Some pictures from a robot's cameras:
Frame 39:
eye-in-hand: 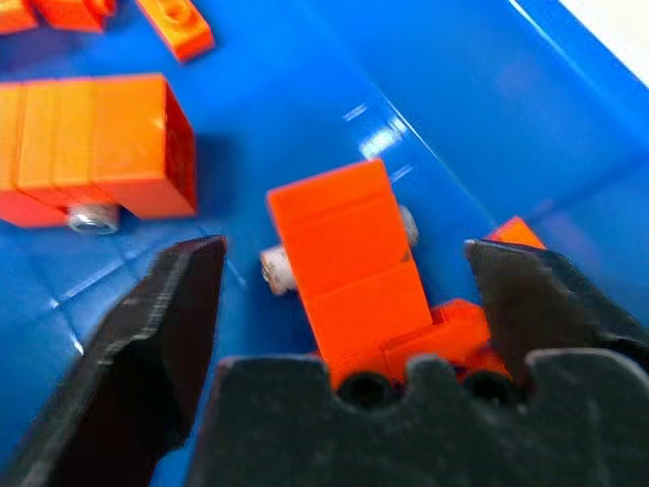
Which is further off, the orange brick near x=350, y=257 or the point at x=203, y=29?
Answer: the point at x=203, y=29
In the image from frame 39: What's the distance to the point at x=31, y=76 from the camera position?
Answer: approx. 13.9 centimetres
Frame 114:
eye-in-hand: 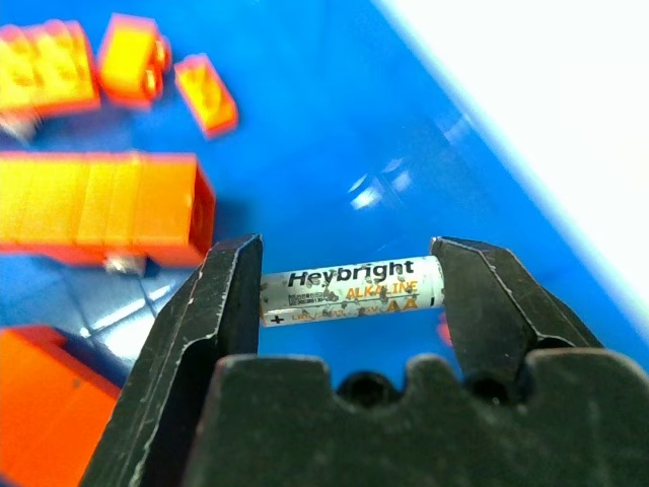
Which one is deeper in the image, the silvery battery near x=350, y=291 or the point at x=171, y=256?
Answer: the point at x=171, y=256
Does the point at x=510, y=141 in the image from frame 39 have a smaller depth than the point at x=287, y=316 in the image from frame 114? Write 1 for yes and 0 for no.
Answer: 0
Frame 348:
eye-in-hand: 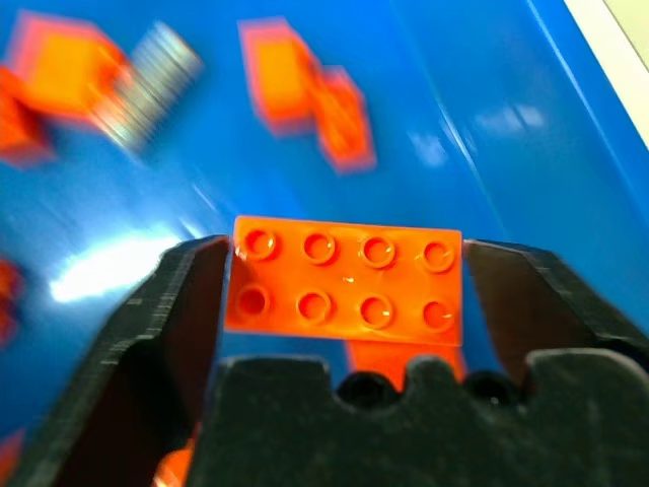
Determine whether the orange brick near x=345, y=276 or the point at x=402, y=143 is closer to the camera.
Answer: the orange brick near x=345, y=276
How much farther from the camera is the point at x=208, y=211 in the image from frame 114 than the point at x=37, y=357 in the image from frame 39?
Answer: 3.8 centimetres
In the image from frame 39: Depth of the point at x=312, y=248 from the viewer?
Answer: approx. 9.8 centimetres
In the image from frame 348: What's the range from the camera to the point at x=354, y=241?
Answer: approx. 9.7 centimetres
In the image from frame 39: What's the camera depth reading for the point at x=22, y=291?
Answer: approx. 11.9 centimetres
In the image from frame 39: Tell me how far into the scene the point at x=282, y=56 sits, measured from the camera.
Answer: approx. 14.4 centimetres
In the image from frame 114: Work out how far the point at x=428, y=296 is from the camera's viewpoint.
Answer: approx. 10.1 centimetres
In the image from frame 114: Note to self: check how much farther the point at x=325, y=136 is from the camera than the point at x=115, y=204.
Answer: approx. 4.9 centimetres
